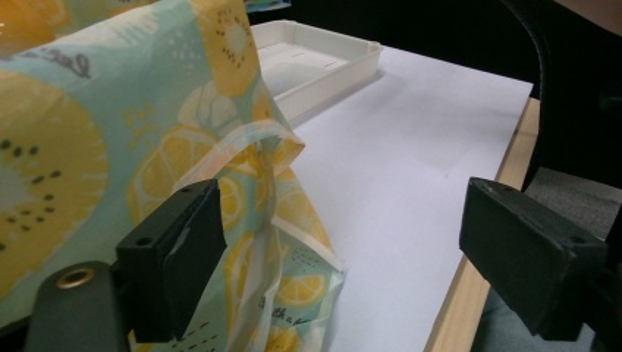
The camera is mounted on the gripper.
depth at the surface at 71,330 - 4.7 cm
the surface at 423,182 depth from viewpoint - 29.7 cm
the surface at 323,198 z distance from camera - 26.8 cm
